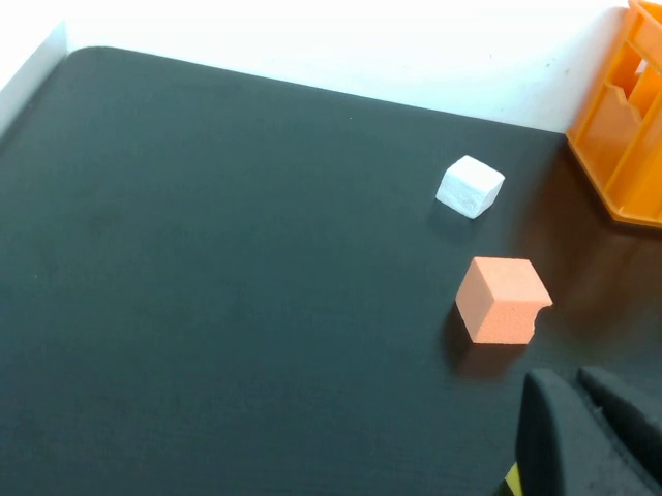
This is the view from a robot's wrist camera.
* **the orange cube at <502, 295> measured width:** 6 centimeters
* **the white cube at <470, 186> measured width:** 4 centimeters
